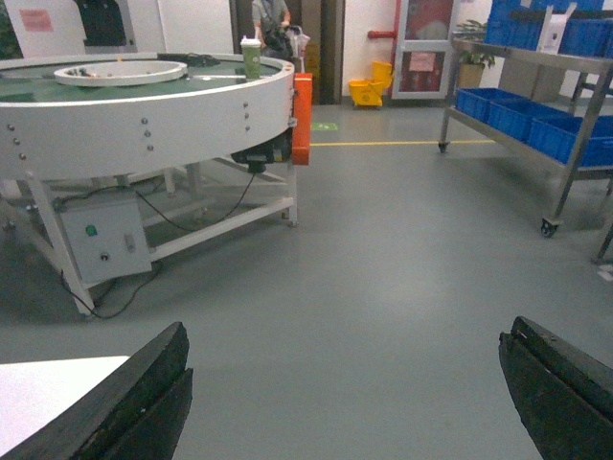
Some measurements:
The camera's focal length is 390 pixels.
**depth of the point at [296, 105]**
The depth is 73.6 inches.

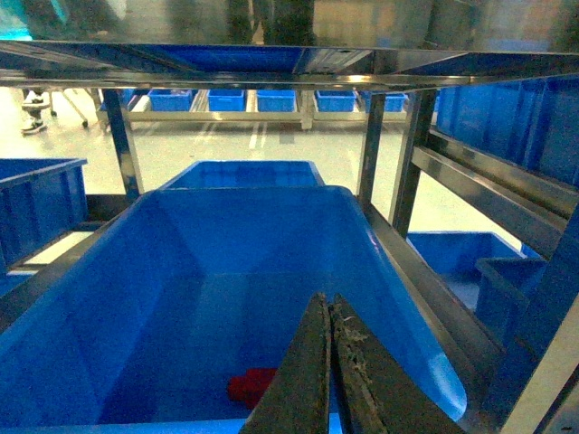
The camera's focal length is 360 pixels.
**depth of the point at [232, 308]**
The depth is 22.7 inches.

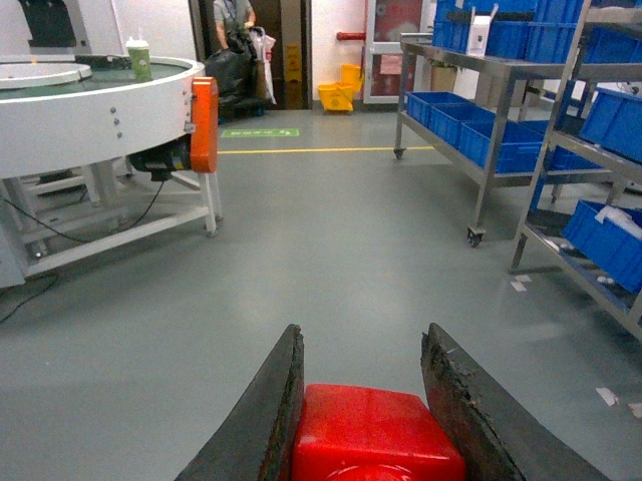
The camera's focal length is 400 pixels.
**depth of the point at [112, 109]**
The depth is 58.1 inches.

